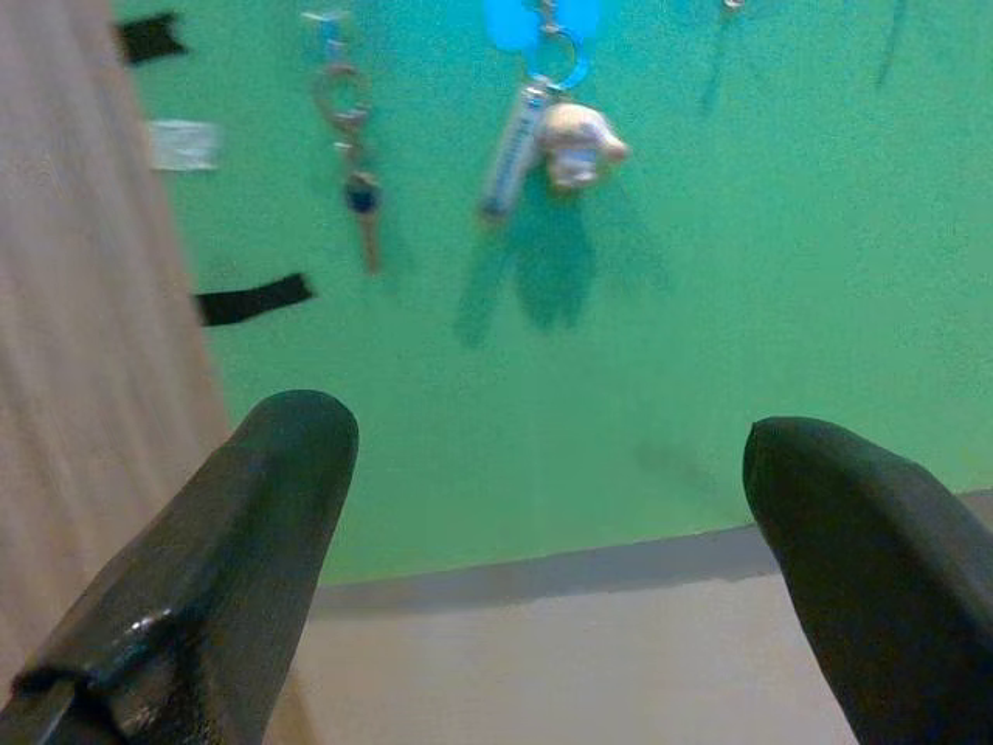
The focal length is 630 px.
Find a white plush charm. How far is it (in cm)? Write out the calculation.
Location: (581, 140)
Endpoints: (549, 109), (598, 175)
Size in pixels = sqrt((598 - 549)**2 + (175 - 109)**2) = 82 px
Physical size ~ 3.6 cm
Distance from the camera = focal length * physical size / size in pixels = 630 * 3.6 / 82 = 27.7 cm
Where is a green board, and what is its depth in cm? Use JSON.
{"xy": [556, 379], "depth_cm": 31.8}
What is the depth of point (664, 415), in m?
0.333
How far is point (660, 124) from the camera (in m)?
0.284
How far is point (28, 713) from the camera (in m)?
0.050
